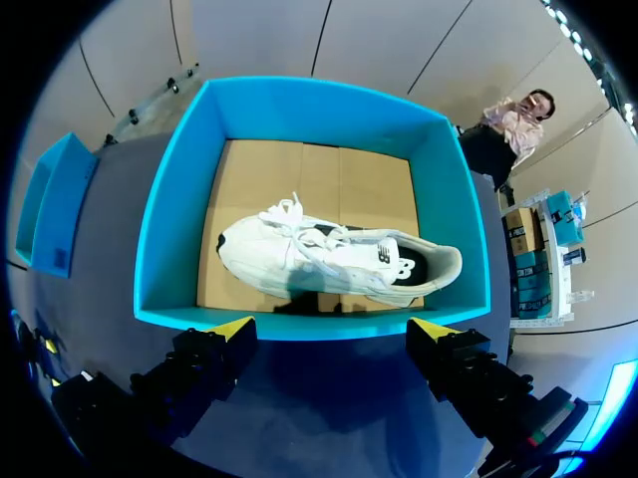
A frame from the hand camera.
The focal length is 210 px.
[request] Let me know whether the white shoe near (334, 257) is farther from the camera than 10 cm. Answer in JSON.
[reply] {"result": true}
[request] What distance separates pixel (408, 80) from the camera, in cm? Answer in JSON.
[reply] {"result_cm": 122.6}
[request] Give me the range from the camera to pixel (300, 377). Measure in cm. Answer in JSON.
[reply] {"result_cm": 25.6}
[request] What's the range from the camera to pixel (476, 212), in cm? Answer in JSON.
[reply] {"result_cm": 22.4}
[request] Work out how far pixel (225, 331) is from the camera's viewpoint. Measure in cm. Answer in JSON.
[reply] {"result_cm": 8.5}
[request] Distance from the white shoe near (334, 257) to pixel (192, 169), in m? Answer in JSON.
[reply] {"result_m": 0.211}
